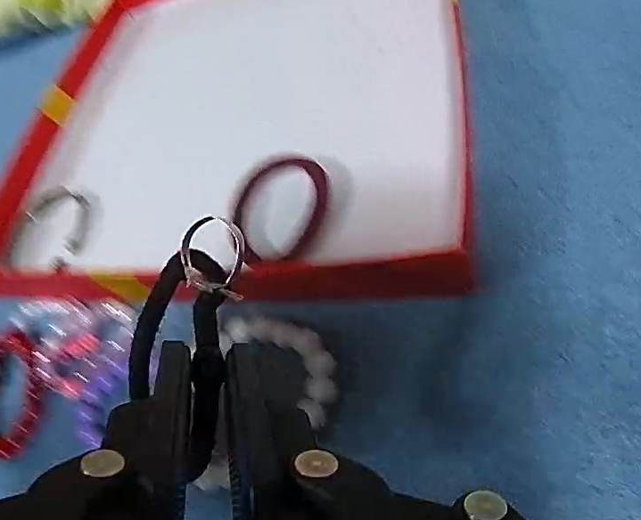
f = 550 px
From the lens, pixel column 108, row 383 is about 8.5 inches away.
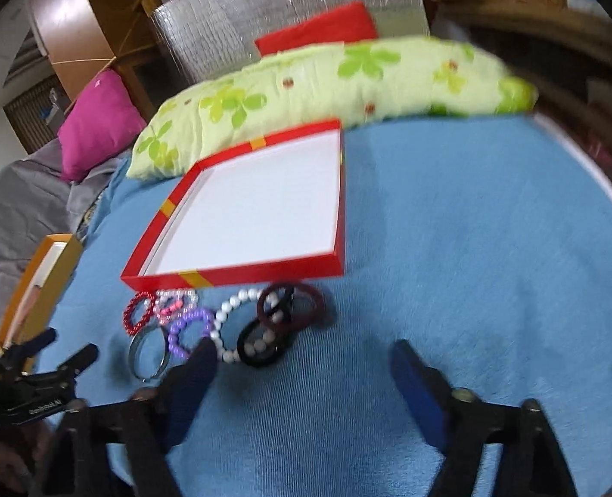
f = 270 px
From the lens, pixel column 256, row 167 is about 14.9 inches away.
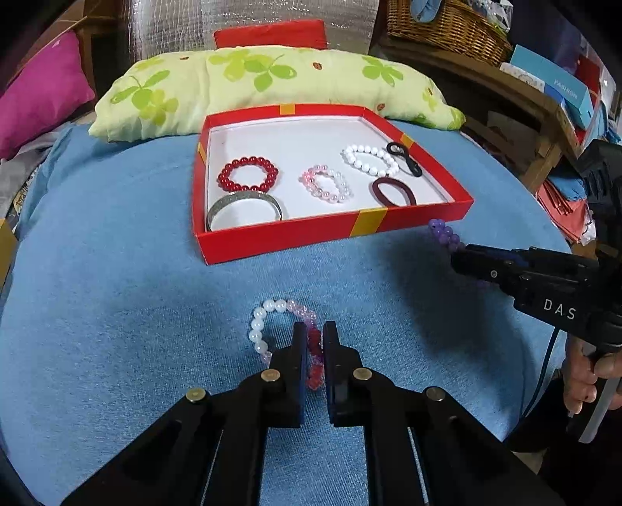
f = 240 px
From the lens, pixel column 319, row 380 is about 4.9 inches away.
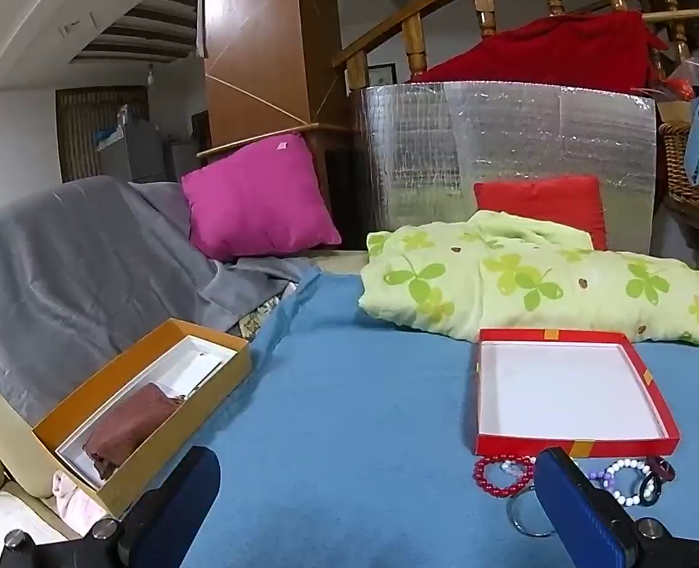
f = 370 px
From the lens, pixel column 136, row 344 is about 23.0 inches away.
